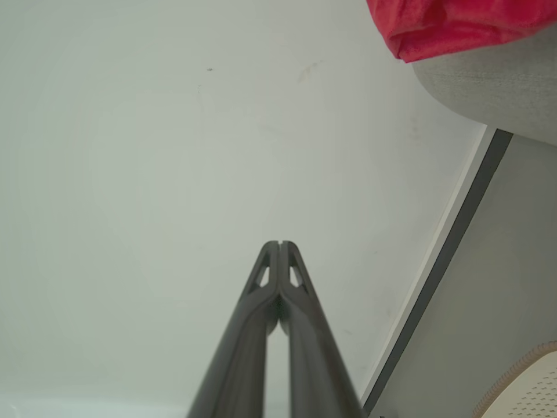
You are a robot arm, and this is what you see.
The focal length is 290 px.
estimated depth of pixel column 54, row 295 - 68 centimeters.
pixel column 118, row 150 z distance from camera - 55 centimeters.
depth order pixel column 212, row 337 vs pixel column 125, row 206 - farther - Pixel column 212, row 337.
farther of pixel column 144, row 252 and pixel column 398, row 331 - Pixel column 398, row 331.
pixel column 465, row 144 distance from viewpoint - 57 centimeters.
